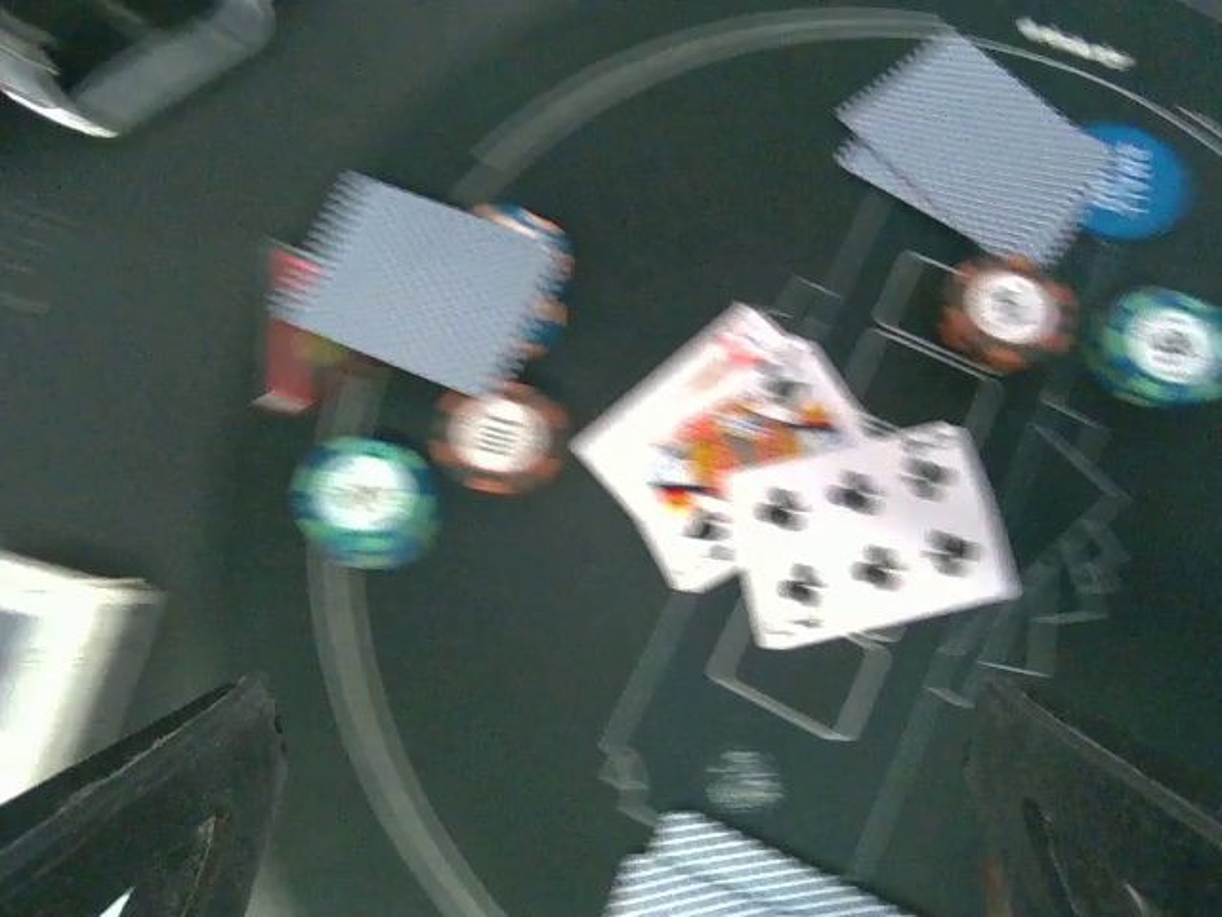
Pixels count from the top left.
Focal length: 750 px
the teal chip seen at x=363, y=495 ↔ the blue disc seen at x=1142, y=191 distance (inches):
12
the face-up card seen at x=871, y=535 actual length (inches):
3
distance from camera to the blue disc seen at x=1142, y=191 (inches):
11
